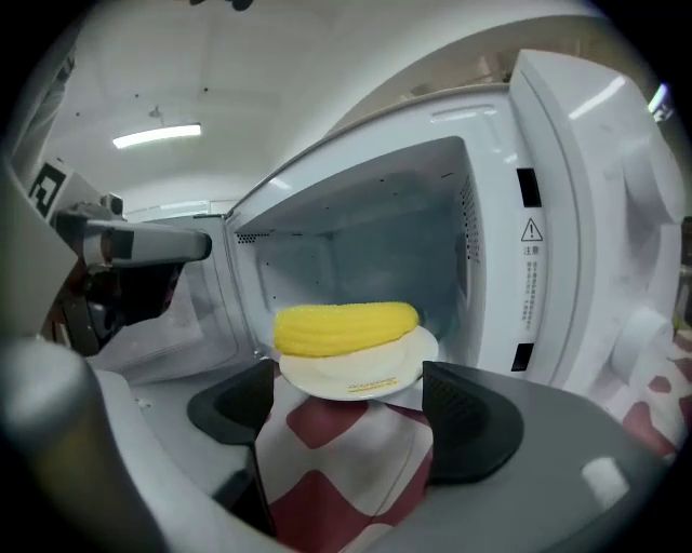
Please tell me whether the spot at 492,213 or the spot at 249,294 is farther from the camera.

spot at 249,294

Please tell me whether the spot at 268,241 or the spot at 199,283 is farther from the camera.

spot at 268,241

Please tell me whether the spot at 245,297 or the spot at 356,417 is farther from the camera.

spot at 245,297

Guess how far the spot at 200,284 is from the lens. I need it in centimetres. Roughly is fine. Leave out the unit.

18

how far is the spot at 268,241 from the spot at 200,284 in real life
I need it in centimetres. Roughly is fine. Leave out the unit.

13

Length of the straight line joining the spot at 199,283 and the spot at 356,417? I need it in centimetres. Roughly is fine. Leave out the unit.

26

